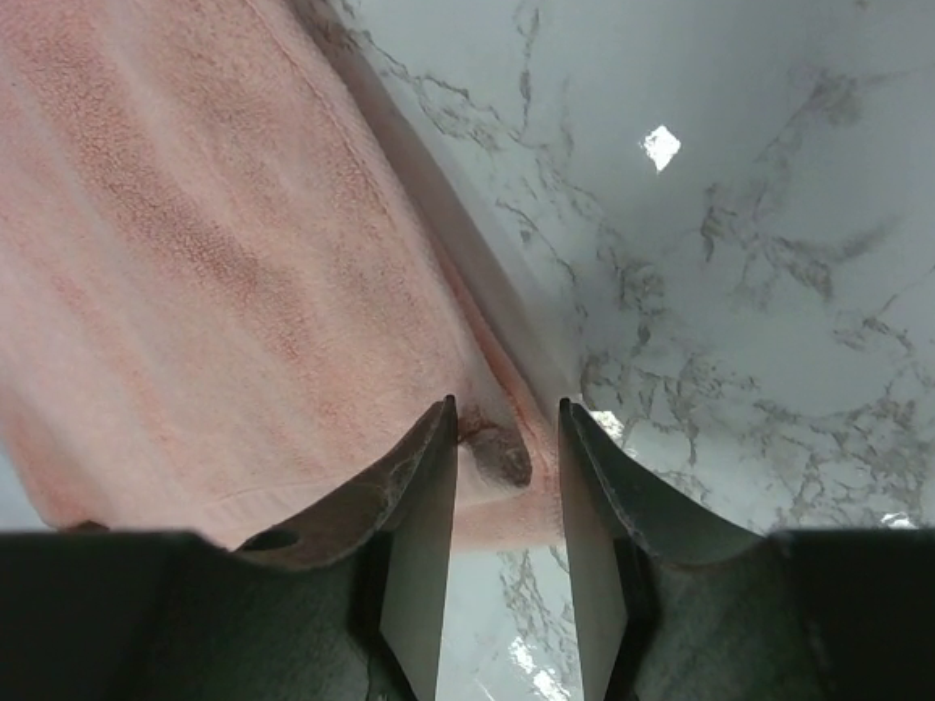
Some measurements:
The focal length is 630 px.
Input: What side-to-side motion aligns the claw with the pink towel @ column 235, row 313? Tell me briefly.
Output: About 8.3 centimetres left, I think.
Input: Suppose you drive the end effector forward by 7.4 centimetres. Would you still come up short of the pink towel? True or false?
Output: false
